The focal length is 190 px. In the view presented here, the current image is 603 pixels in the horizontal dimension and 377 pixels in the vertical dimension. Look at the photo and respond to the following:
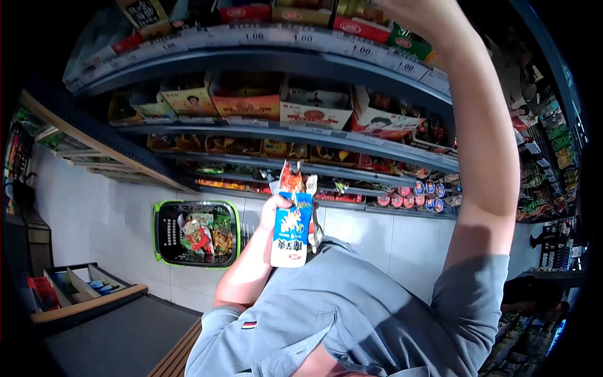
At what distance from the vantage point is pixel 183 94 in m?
0.335

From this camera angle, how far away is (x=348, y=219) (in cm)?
141.0

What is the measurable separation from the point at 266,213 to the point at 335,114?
0.815ft

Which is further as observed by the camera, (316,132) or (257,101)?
(316,132)

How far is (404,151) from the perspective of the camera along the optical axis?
46.5 centimetres

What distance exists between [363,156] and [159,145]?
0.829 m

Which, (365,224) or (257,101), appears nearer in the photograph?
(257,101)

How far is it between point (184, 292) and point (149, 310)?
392mm

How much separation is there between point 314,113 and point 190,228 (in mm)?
1074

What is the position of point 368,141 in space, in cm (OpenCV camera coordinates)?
(17.3, -12.5, 44.5)

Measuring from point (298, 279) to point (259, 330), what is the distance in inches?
6.01

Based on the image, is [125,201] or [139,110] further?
[125,201]

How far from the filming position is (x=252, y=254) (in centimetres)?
39.2

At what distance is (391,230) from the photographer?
1385 mm

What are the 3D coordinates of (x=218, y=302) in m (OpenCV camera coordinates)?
(-0.178, 0.249, 0.356)

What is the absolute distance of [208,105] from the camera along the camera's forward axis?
0.389 m

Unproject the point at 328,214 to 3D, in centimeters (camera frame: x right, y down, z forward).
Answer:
(21.6, 16.4, 137.4)

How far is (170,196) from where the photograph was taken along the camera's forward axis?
128.9 centimetres

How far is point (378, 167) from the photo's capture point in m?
0.655

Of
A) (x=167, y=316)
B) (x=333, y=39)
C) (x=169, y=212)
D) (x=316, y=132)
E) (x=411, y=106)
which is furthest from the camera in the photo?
(x=167, y=316)

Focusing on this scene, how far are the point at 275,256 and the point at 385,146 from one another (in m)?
0.373

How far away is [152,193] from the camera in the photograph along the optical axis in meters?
1.177

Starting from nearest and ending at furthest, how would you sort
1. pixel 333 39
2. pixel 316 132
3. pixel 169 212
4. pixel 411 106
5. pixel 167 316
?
pixel 333 39, pixel 411 106, pixel 316 132, pixel 169 212, pixel 167 316
